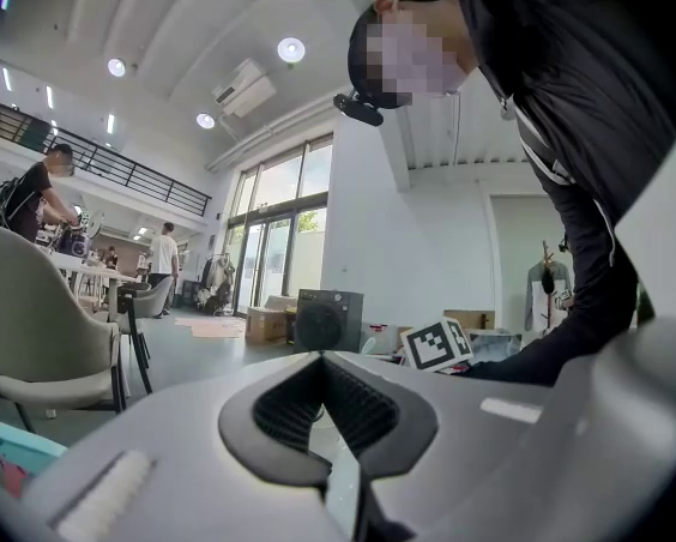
Estimate the real-world distance between pixel 480,190 and pixel 195,198.
around 7.22 m

I need to know which is nearer the camera, pixel 464,253 or pixel 297,139.
pixel 464,253

In terms of depth, which comes first from the camera: pixel 480,190 or pixel 227,108?
pixel 480,190

Along the viewing direction, how far away is pixel 332,125?
around 3.48 m

How far into the scene is pixel 195,198, counting from the camera?
around 4.66 m

From this vantage point, how far off is pixel 192,240?
around 5.21 m

